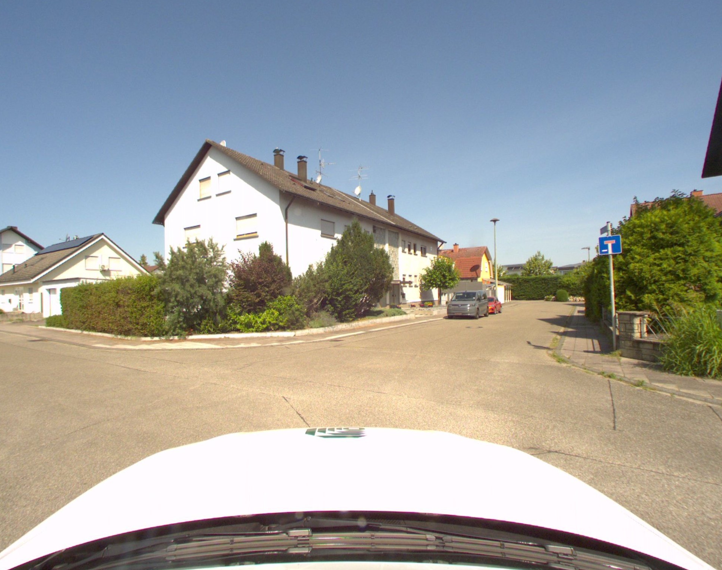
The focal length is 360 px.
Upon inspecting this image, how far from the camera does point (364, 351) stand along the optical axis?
1003cm

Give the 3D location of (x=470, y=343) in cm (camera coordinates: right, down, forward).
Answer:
(332, 180, 1161)

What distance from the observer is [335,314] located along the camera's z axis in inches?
688

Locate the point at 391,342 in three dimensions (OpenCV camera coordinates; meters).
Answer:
(0.93, 1.85, 11.98)

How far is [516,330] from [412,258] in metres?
16.5

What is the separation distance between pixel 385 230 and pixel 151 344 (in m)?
19.5

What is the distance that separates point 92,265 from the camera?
1265 inches

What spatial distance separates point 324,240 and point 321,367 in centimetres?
1376

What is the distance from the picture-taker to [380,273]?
19.1 metres

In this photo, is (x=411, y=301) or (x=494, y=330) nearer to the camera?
(x=494, y=330)

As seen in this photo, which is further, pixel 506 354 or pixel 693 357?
pixel 506 354

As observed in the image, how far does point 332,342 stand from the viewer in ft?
40.7

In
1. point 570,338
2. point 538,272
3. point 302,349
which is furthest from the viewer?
point 538,272

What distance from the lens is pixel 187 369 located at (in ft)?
25.4

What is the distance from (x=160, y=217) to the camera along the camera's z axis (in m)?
22.6

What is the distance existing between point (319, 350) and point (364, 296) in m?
9.80

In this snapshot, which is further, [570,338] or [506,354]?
[570,338]

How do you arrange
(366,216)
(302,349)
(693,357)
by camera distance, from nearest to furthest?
(693,357) → (302,349) → (366,216)

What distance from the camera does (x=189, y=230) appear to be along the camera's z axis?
21.5 meters

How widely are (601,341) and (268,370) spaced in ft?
33.4

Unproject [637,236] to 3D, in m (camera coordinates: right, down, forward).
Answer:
(8.37, -1.47, 11.94)

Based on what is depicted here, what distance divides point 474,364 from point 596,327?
12268 mm

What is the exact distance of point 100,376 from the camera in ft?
22.7
